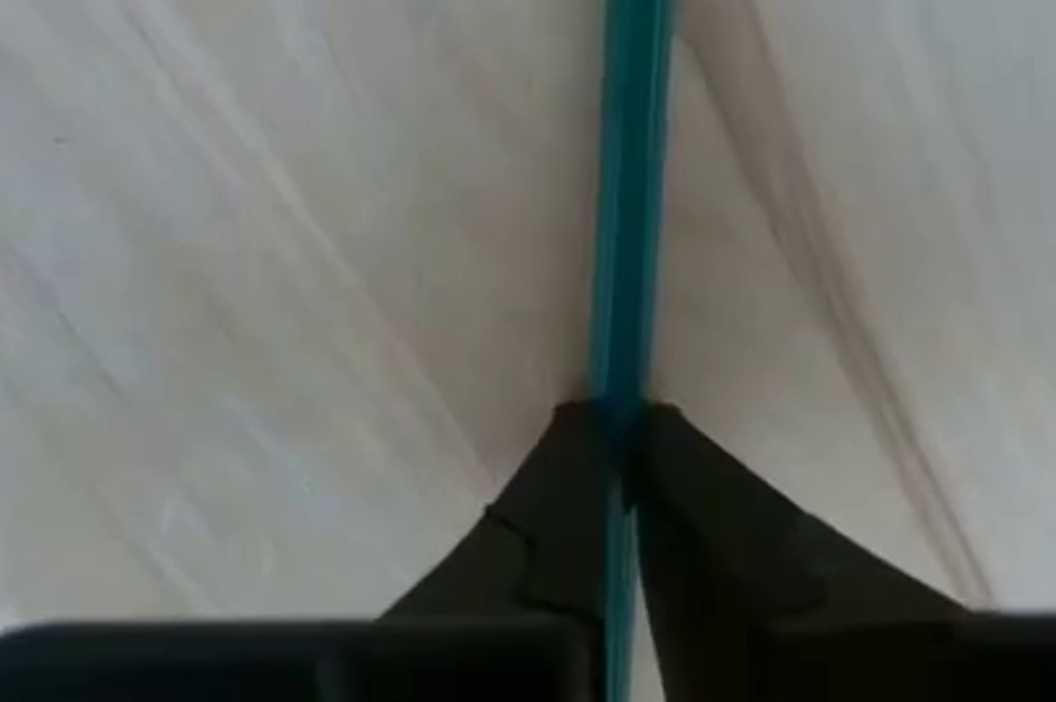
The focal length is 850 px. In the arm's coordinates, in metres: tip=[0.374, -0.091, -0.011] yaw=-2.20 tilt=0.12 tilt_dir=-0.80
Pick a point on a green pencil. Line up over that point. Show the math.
Green pencil: pixel (628, 139)
Going straight down, the gripper lands at: (622, 451)
Error right in the picture ≈ -0.002 m
Error up in the picture ≈ 0.040 m
Picture right, in the arm's axes = (cos(yaw), sin(yaw)) = (cos(-2.20), sin(-2.20)) = (-0.589, -0.808)
Picture up, in the arm's axes = (-sin(yaw), cos(yaw)) = (0.808, -0.589)
Move = error right · picture right + error up · picture up = -0.002 · (-0.589, -0.808) + 0.040 · (0.808, -0.589) = (0.033, -0.022) m
Target = tip + move = (0.374, -0.091) + (0.033, -0.022) = (0.407, -0.113) m
Length of the move = √(0.033² + (-0.022)²) = 0.040 m
Already lined up (within 0.02 m)? 0.040 ≥ 0.02, so no
